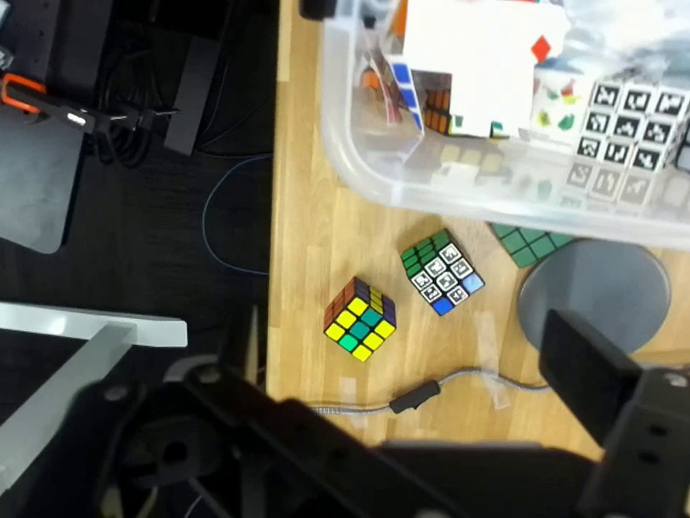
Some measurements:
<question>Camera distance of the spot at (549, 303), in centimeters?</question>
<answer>The spot at (549, 303) has a depth from the camera of 58.0 centimetres.</answer>
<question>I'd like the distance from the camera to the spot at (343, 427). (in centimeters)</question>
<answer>In this image, the depth of the spot at (343, 427) is roughly 63.6 centimetres.</answer>
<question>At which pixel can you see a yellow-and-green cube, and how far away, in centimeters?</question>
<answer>(359, 324), 52.7 centimetres</answer>
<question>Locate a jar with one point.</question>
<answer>I can't tell, because I don't see any jar.</answer>
